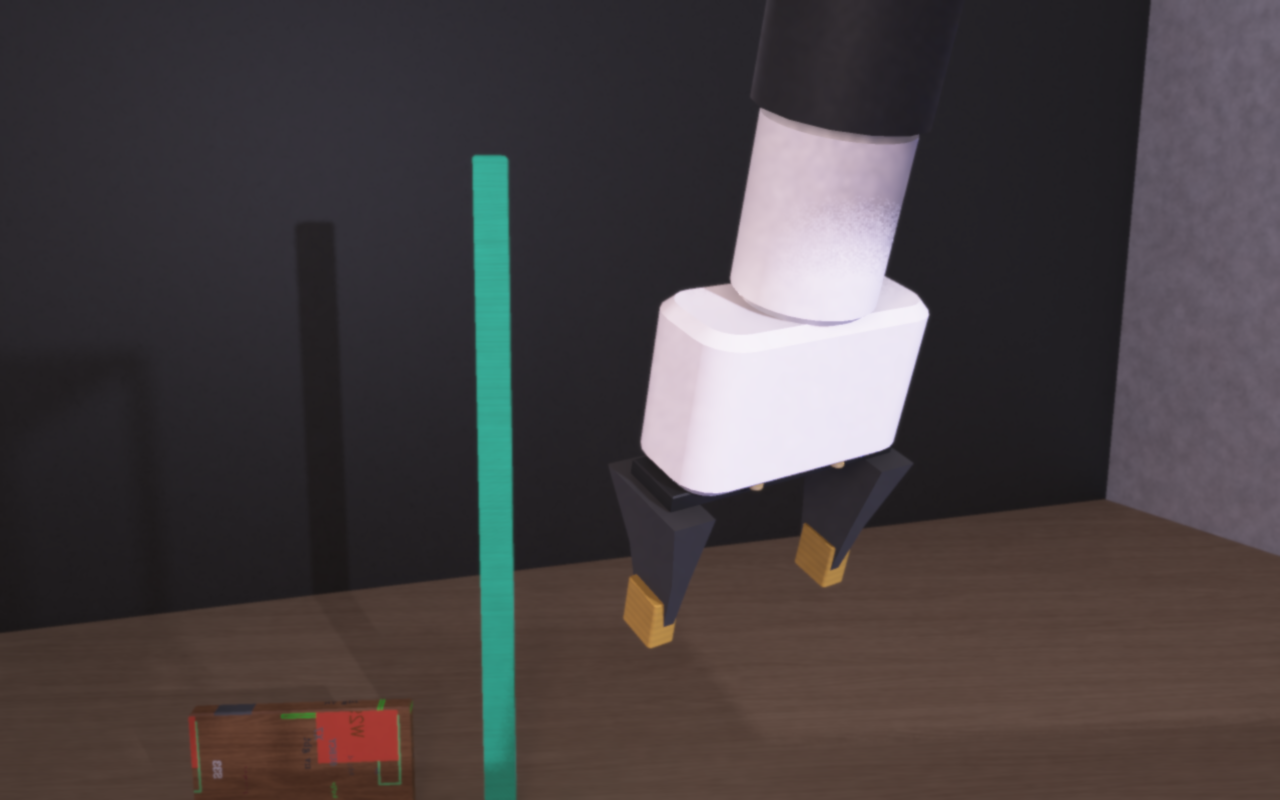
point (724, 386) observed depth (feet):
1.0
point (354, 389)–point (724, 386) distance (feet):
10.5
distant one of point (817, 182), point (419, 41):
point (419, 41)
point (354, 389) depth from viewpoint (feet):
11.0
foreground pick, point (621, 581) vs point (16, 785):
point (16, 785)
